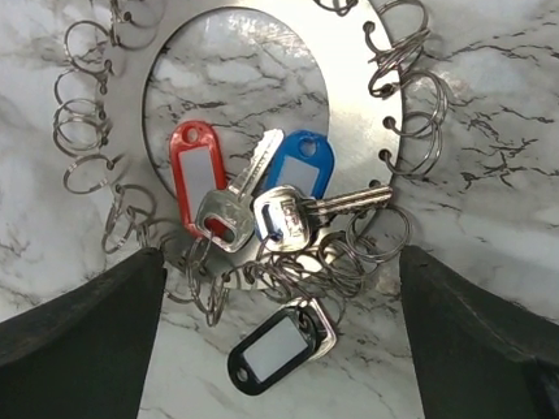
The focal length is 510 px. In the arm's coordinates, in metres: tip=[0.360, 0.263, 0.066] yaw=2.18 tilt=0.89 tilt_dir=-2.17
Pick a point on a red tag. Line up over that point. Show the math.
Red tag: at (196, 162)
Where the gripper would land: (334, 235)
Error right in the image ≈ -0.060 m
Error up in the image ≈ 0.029 m
Image right, in the arm's axes = (cos(yaw), sin(yaw)) = (cos(2.18), sin(2.18)) = (-0.572, 0.820)
Image up, in the arm's axes = (-sin(yaw), cos(yaw)) = (-0.820, -0.572)
Move = error right · image right + error up · image up = -0.060 · (-0.572, 0.820) + 0.029 · (-0.820, -0.572) = (0.011, -0.066) m
New position = tip + move = (0.360, 0.263) + (0.011, -0.066) = (0.371, 0.197) m
Length of the move = √(0.011² + (-0.066)²) = 0.067 m
Lined up before moving (within 0.02 m)? 0.067 ≥ 0.02, so no
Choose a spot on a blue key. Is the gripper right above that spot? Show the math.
Blue key: at (303, 162)
Where the gripper would land: (334, 235)
Error right in the image ≈ -0.011 m
Error up in the image ≈ 0.028 m
Image right, in the arm's axes = (cos(yaw), sin(yaw)) = (cos(2.18), sin(2.18)) = (-0.572, 0.820)
Image up, in the arm's axes = (-sin(yaw), cos(yaw)) = (-0.820, -0.572)
Move = error right · image right + error up · image up = -0.011 · (-0.572, 0.820) + 0.028 · (-0.820, -0.572) = (-0.017, -0.025) m
New position = tip + move = (0.360, 0.263) + (-0.017, -0.025) = (0.343, 0.238) m
Length of the move = √((-0.017)² + (-0.025)²) = 0.030 m
Lined up (within 0.02 m)? 0.030 ≥ 0.02, so no
